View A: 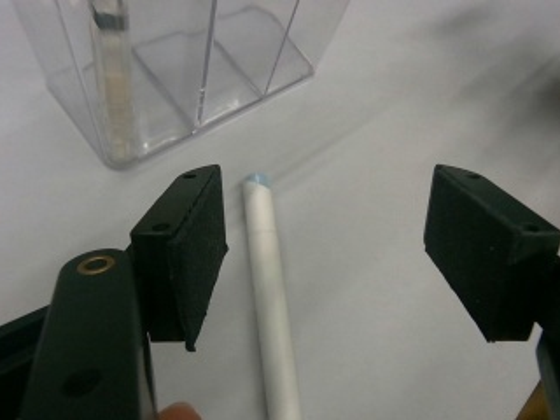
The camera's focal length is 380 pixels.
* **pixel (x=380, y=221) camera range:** 0.195 m
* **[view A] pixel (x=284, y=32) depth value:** 0.160 m
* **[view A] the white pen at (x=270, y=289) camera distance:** 0.157 m
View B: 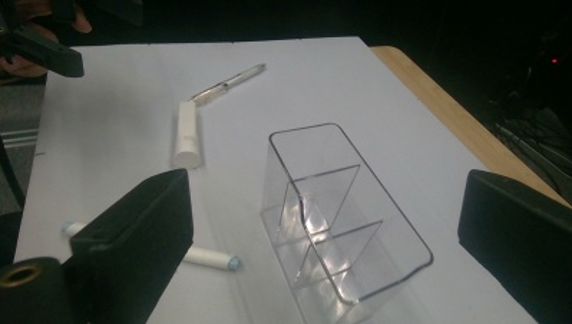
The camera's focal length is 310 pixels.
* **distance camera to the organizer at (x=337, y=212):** 0.282 m
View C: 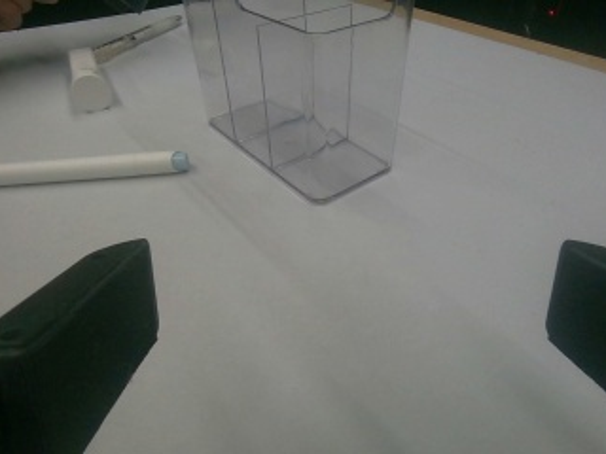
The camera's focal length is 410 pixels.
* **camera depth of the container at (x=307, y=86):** 0.177 m
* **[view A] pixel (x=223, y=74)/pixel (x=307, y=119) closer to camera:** Pixel (x=223, y=74)
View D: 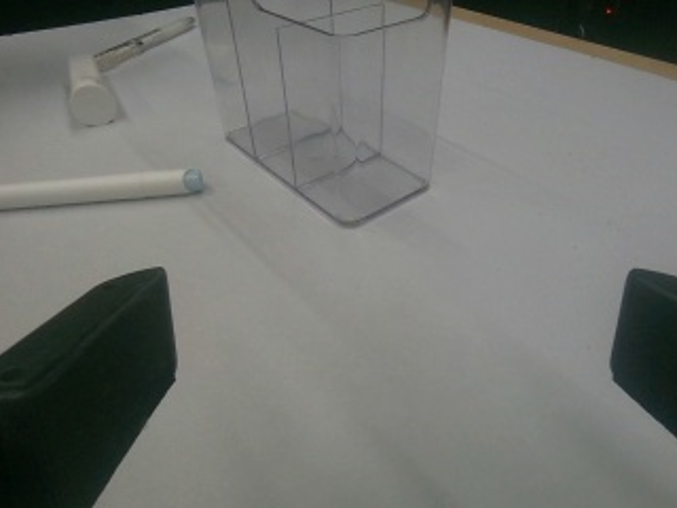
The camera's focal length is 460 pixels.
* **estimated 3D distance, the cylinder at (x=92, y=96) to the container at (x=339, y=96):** 0.207 m
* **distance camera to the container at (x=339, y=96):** 0.175 m
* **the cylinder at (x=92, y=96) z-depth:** 0.298 m
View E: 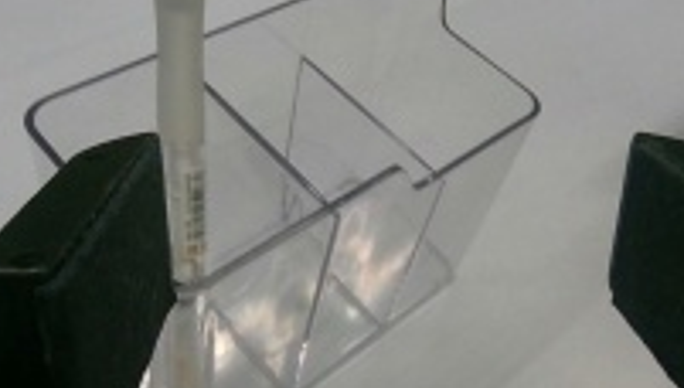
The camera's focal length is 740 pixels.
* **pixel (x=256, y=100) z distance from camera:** 0.216 m
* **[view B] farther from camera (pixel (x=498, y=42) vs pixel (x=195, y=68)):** Pixel (x=498, y=42)
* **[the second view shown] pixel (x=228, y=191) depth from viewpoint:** 0.318 m
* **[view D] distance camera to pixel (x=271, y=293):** 0.189 m
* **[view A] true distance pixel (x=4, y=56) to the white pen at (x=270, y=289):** 0.160 m
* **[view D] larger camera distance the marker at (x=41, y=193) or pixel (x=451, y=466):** The marker at (x=41, y=193)
